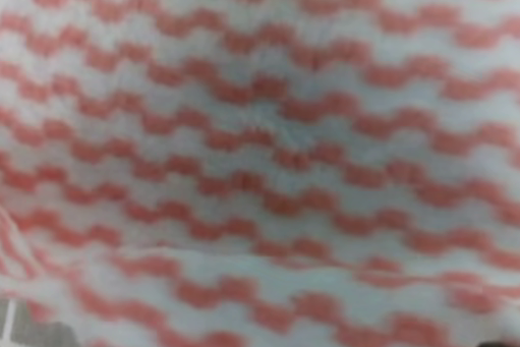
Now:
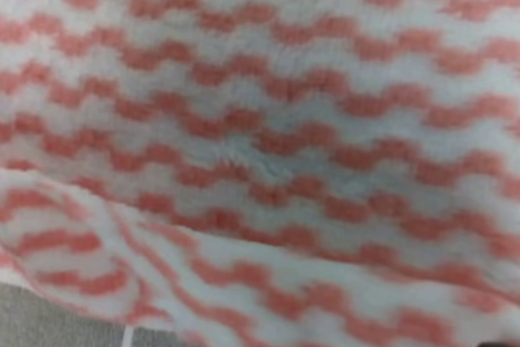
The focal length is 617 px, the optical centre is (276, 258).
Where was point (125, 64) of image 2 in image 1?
[159, 31]
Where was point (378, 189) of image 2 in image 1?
[395, 157]
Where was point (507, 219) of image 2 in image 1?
[516, 187]
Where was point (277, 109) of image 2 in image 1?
[302, 78]
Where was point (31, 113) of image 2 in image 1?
[67, 75]
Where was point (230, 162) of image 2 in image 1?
[256, 127]
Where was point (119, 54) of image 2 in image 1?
[154, 21]
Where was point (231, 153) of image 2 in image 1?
[257, 119]
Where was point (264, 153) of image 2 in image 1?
[288, 119]
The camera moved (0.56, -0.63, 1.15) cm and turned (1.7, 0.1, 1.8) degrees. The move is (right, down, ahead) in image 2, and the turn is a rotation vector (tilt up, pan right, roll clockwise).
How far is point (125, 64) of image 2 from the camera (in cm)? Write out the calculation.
Match in image 1: (159, 31)
Lens distortion: small
Corrected for the turn = (159, 31) rotated by (-1.7, -0.1, -1.8) degrees = (152, 55)
Parallax in x = 152 - 125 = 27 px
Pixels from centre = 152 - 276 = -124 px
Depth = (focal length * move right - pixels from centre * move ahead) / parallax = (617 * 0.56 - (-124) * 1.15) / 27 = (345.52 - (-142.6)) / 27 = 488.12 / 27 = 18.1 cm
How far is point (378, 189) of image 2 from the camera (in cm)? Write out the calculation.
Match in image 1: (395, 157)
Lens distortion: small
Corrected for the turn = (395, 157) rotated by (-1.7, -0.1, -1.8) degrees = (390, 172)
Parallax in y = 172 - 189 = -17 px
Pixels from centre = 172 - 258 = -86 px
Depth = (focal length * move down - pixels from centre * move ahead) / parallax = (617 * (-0.63) - (-86) * 1.15) / (-17) = (-388.71 - (-98.9)) / (-17) = -289.81 / (-17) = 17.0 cm
